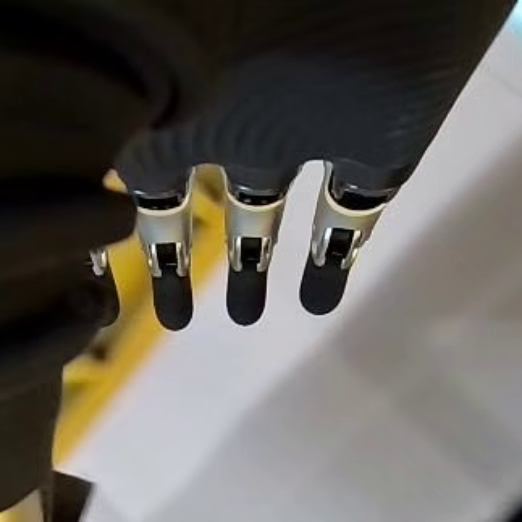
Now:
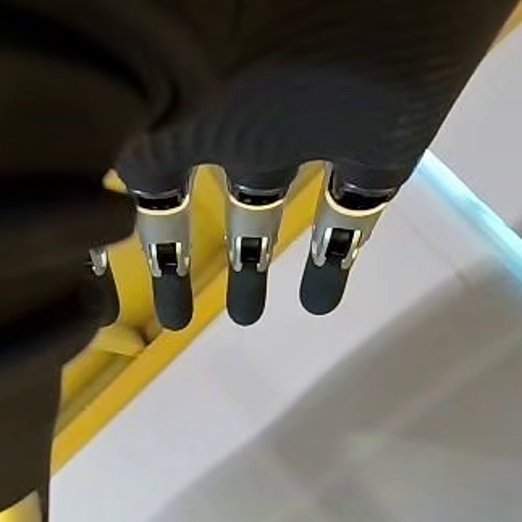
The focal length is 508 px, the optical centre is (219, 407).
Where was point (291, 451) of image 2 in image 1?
[362, 352]
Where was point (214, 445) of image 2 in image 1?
[272, 358]
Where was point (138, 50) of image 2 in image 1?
on the gripper
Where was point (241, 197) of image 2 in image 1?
on the gripper
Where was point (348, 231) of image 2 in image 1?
on the gripper
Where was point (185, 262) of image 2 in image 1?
on the gripper
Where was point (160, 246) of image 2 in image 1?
on the gripper
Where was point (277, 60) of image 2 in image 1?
on the gripper
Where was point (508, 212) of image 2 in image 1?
out of view
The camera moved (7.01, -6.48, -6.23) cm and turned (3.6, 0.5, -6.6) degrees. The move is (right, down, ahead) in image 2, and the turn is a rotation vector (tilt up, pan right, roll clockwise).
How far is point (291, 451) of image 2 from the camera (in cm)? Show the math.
Same point in image 1: (362, 352)
Lens distortion: small
With the camera's turn undone = (362, 352) rotated by (-3.6, -0.5, 6.6) degrees = (360, 401)
Parallax in x = 360 - 291 = 69 px
Pixels from centre = 360 - 219 = 141 px
Depth = (focal length * move right - pixels from centre * move ahead) / parallax = (508 * 7.01 - 141 * (-6.23)) / 69 = (3561.08 - (-878.43)) / 69 = 4439.51 / 69 = 64.3 cm
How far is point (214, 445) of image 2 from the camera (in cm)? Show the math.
Same point in image 1: (272, 358)
Lens distortion: small
With the camera's turn undone = (272, 358) rotated by (-3.6, -0.5, 6.6) degrees = (271, 396)
Parallax in x = 271 - 214 = 57 px
Pixels from centre = 271 - 219 = 52 px
Depth = (focal length * move right - pixels from centre * move ahead) / parallax = (508 * 7.01 - 52 * (-6.23)) / 57 = (3561.08 - (-323.96)) / 57 = 3885.04 / 57 = 68.2 cm
